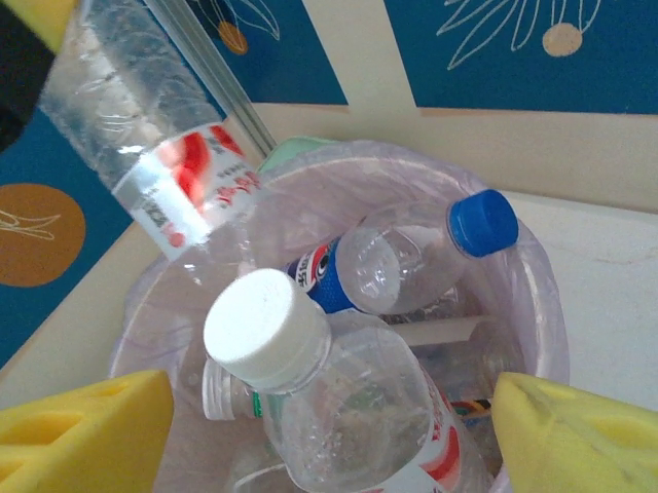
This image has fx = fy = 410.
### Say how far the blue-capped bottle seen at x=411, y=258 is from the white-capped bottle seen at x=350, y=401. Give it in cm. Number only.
10.4

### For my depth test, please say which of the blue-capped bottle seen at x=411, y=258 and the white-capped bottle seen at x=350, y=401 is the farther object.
blue-capped bottle

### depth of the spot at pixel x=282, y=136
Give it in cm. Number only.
85.8

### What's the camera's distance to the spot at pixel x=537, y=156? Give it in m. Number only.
0.531

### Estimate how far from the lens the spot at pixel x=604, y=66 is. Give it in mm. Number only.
396

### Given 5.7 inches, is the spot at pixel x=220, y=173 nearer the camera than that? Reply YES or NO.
NO

